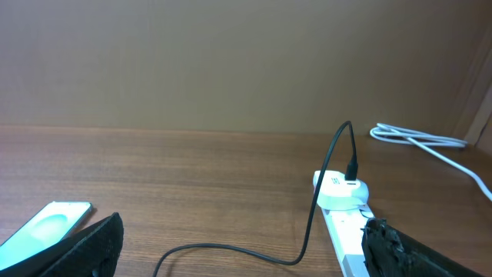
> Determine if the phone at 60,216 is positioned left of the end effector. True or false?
true
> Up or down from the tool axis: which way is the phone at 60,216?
down
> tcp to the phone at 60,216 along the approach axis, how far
approximately 194 millimeters
